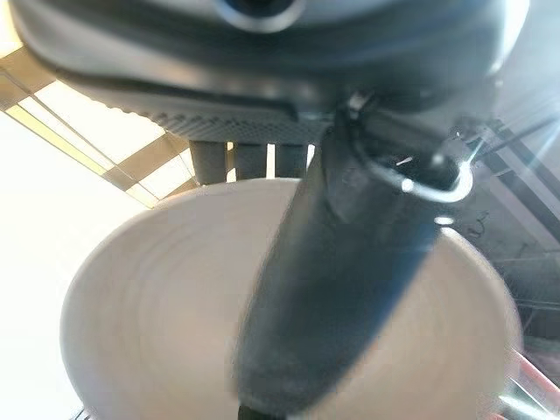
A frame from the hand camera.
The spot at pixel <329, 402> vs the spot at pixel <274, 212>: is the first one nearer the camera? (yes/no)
no
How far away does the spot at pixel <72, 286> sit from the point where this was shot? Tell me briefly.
Depth: 10.5 cm.
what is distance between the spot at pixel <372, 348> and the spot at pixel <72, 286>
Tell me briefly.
Looks like 13.7 cm.
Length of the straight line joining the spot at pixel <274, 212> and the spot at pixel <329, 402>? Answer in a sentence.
My estimate is 10.8 cm.
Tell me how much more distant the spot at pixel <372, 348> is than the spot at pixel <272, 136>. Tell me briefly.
Just about 6.0 cm.
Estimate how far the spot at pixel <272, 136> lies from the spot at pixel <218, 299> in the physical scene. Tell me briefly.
Approximately 9.3 cm.
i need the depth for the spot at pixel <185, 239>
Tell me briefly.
11.2 cm.
